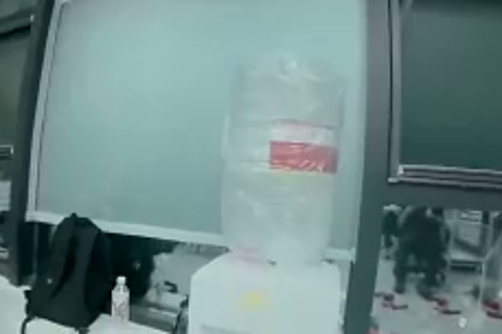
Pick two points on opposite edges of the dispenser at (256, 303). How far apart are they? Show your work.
Physical size ≈ 30.1 cm
Edges: (188, 297), (341, 312)
Apparent size = √((341 - 188)² + (312 - 297)²) = 154 px
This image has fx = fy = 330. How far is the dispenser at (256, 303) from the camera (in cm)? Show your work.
Depth = focal length × physical size / apparent size = 330 × 30.1 / 154 = 64.5 cm
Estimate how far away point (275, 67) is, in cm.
64.0
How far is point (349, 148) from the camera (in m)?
1.167
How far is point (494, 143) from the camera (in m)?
1.003
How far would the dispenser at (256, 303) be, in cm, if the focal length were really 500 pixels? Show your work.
Depth = focal length × physical size / apparent size = 500 × 30.1 / 154 = 97.7 cm
